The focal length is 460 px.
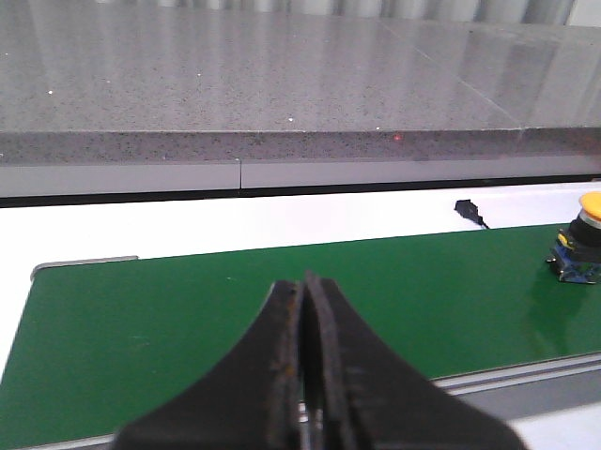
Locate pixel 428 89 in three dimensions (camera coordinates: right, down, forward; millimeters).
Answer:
(196, -177, 712)

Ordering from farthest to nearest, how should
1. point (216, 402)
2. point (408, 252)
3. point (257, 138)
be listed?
point (257, 138), point (408, 252), point (216, 402)

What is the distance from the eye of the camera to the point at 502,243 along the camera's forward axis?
0.44 meters

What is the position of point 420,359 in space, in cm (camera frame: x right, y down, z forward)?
(8.2, 10.7, 31.8)

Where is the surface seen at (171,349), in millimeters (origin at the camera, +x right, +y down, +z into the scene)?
(-88, 98, 313)

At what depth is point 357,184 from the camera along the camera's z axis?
63.1 cm

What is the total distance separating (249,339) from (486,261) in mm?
373

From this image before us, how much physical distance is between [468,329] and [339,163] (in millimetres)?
305

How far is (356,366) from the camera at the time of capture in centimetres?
7.5

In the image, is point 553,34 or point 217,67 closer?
point 217,67

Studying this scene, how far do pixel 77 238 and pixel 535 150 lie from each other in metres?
0.59

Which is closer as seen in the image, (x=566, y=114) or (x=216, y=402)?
(x=216, y=402)

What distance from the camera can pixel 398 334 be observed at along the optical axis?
337 mm

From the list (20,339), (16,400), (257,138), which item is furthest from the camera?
(257,138)

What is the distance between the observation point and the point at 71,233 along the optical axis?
19.96 inches

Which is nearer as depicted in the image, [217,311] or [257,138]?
[217,311]

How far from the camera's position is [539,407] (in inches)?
14.01

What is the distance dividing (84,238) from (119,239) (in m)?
0.04

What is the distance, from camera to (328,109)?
2.019 ft

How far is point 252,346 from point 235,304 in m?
0.28

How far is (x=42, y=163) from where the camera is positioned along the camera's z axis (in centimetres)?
52.0

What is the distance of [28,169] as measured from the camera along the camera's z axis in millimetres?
524

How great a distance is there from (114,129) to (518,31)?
1.01 m
